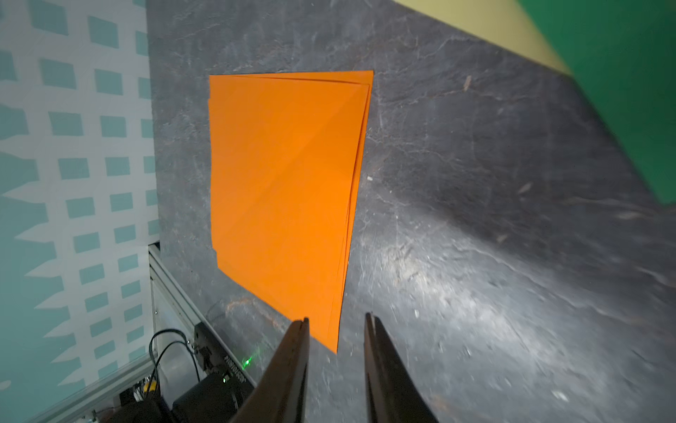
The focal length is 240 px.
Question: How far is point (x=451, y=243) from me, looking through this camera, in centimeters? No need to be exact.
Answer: 13 centimeters

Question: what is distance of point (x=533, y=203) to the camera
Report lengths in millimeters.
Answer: 109 millimeters

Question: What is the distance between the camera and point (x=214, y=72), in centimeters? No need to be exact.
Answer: 24 centimeters

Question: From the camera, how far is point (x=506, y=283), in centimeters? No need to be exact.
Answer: 12 centimeters

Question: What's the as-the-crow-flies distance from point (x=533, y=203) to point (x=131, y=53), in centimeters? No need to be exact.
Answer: 52 centimeters

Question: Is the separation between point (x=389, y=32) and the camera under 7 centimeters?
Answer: Nope

